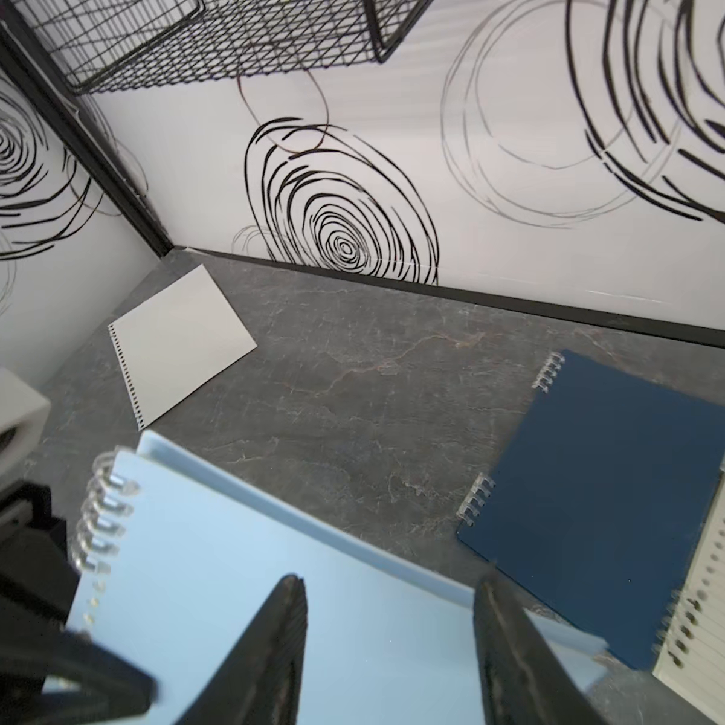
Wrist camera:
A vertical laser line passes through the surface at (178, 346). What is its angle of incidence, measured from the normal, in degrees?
1
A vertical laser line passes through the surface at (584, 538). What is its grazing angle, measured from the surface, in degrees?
87
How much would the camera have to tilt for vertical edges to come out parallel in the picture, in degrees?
49
